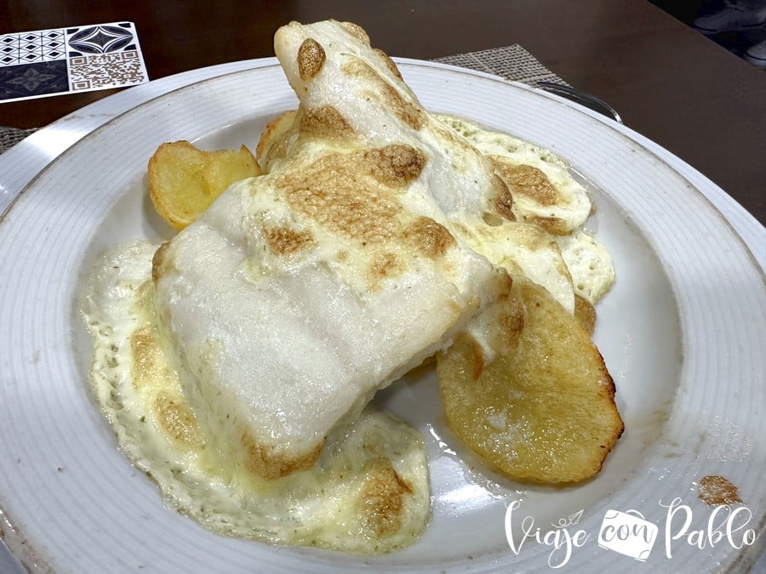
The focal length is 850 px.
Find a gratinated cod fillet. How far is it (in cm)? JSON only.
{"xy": [326, 259], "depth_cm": 24.6}
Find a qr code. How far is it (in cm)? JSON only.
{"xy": [106, 71], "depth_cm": 42.2}
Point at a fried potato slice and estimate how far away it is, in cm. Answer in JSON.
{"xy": [530, 390], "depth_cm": 26.2}
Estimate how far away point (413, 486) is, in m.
0.256
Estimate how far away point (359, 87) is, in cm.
28.7
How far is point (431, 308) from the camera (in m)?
0.241
